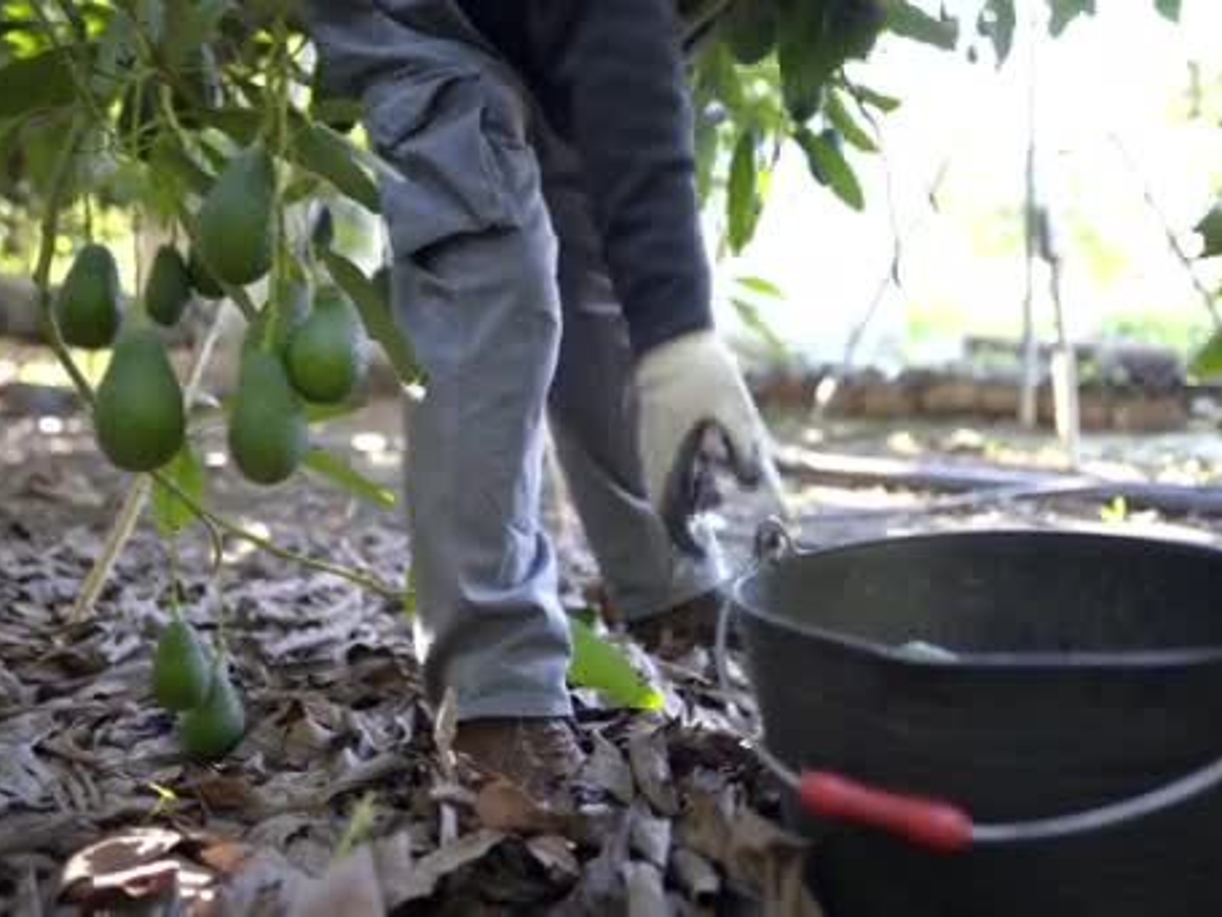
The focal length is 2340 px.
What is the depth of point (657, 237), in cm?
190.2
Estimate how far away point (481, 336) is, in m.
1.976
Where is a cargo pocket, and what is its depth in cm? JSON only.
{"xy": [448, 156], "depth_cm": 195.9}
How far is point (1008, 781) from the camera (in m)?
1.539
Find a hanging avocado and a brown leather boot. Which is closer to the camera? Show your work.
Hanging avocado: at (140, 403), depth ≈ 174.4 cm
Brown leather boot: at (523, 754), depth ≈ 196.1 cm
Comparison: 174.4 < 196.1
Closer: hanging avocado
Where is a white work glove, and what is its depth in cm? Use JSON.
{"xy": [698, 430], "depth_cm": 185.9}
